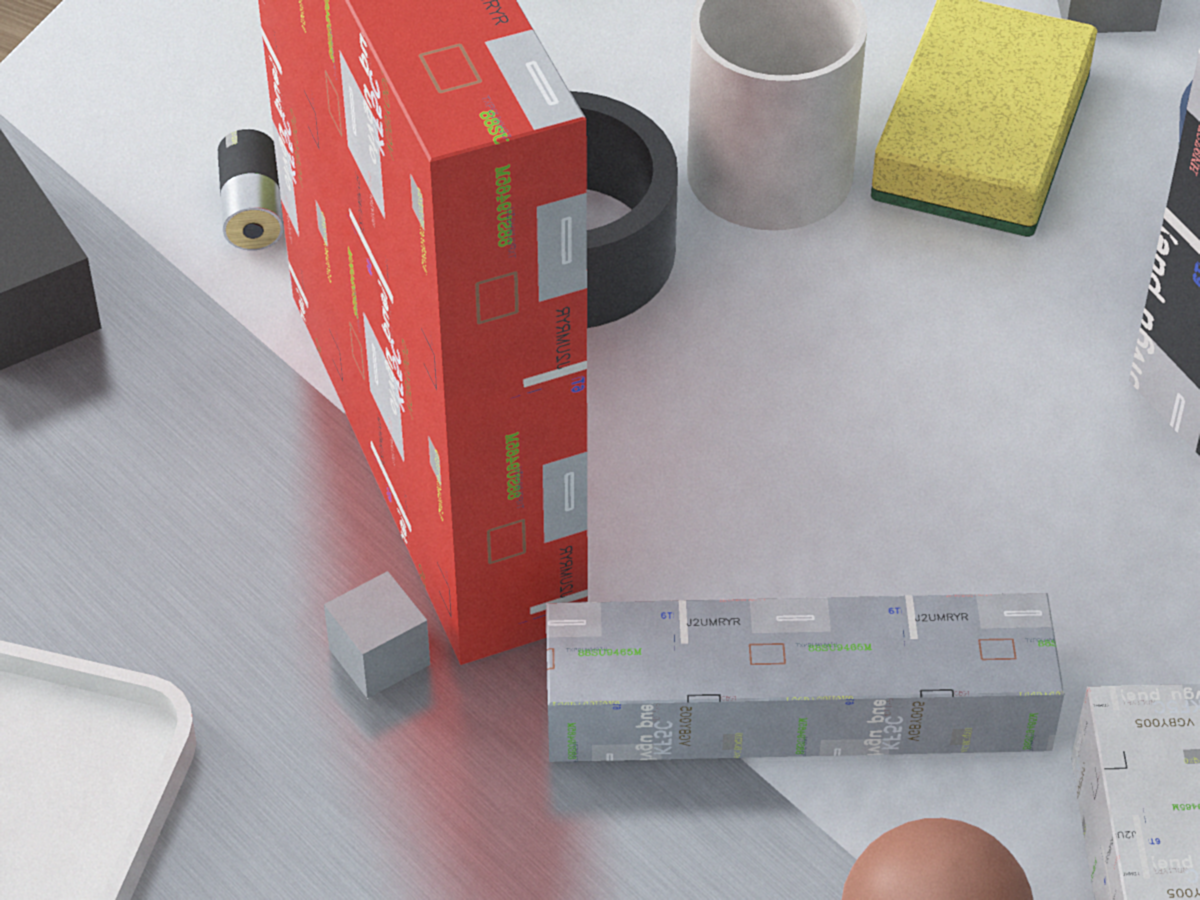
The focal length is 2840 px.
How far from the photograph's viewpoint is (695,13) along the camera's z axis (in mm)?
1196

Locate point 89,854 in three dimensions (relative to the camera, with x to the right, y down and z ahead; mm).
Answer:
(-184, 146, 1024)

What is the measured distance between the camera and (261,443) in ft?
3.790

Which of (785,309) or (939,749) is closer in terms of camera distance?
(939,749)

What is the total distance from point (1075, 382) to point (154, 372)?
1.256 feet

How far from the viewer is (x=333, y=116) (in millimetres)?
1007

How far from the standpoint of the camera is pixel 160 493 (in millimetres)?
1138

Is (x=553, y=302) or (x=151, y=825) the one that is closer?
(x=553, y=302)

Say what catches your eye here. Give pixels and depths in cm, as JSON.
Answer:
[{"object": "battery", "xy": [249, 190], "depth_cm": 121.4}, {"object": "box", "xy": [446, 285], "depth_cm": 92.5}]

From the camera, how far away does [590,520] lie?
44.47 inches

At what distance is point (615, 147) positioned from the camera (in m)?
1.224

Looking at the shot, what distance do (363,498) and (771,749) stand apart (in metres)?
0.202

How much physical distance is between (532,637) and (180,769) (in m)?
0.143

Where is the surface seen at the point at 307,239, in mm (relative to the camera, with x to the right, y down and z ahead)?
(-117, -84, 1131)

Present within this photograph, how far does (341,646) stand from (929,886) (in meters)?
0.254

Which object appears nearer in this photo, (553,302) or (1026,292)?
(553,302)

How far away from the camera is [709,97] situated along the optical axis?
1.196 metres

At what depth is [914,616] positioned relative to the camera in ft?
3.448
